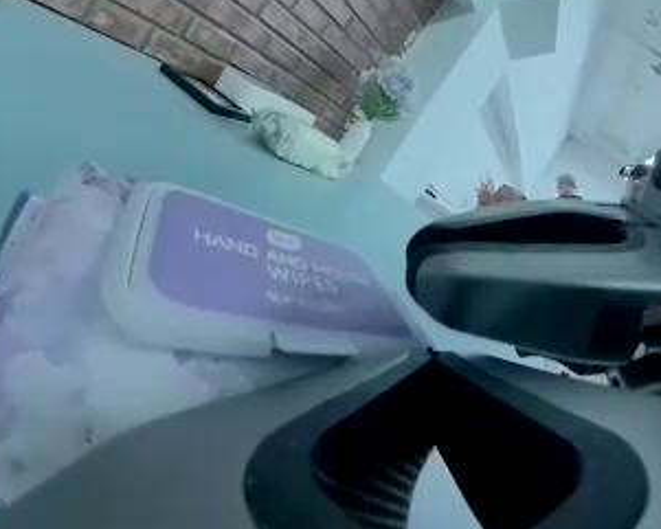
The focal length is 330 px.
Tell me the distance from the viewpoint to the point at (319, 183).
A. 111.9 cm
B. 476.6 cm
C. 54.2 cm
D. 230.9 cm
C
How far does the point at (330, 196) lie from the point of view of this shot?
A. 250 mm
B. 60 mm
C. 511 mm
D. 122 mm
C
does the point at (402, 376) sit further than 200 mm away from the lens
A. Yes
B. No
B
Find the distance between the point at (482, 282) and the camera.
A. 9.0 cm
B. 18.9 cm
A
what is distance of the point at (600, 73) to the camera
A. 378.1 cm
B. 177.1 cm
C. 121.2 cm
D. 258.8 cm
D
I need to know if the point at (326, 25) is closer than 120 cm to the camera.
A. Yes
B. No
A
